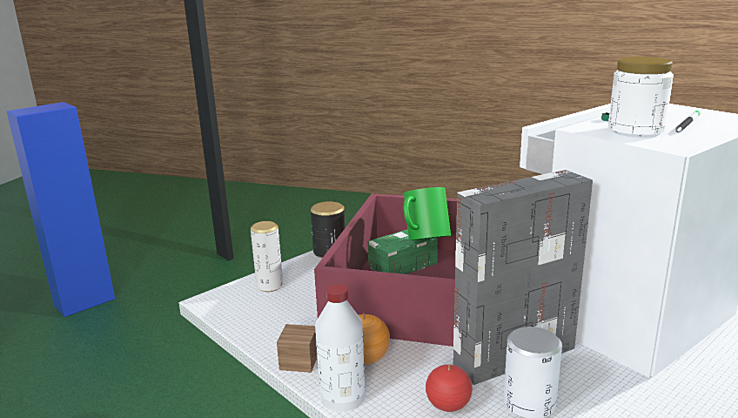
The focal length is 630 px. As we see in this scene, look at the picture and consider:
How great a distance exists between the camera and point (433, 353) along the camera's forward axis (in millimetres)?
1032

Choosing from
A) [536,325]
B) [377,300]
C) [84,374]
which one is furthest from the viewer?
[84,374]

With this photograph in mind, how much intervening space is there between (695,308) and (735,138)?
27.4 centimetres

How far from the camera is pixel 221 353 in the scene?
225.8 centimetres

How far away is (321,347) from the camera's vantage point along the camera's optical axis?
0.878m

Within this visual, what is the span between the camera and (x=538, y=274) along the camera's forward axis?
938 millimetres

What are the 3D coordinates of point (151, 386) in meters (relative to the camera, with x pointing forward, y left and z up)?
(2.091, 0.726, -0.592)

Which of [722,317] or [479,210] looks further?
[722,317]

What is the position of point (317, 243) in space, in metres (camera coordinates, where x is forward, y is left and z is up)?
(1.366, 0.113, -0.075)

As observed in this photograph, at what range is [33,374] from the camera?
7.131 feet

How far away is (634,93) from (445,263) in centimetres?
55.9

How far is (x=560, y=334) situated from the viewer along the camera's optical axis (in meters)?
1.005

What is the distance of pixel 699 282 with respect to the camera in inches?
38.19

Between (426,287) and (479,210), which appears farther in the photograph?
(426,287)

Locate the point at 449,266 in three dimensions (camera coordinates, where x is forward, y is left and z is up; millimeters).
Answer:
(1316, -169, -122)

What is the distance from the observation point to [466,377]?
886mm

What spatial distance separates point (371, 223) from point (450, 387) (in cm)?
55.3

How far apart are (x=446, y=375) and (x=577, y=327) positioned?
0.293 meters

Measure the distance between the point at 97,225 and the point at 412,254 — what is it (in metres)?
1.707

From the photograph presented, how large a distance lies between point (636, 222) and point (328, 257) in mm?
506

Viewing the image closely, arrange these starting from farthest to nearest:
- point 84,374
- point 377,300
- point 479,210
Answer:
point 84,374 → point 377,300 → point 479,210

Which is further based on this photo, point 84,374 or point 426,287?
point 84,374

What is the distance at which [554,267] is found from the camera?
0.949 m
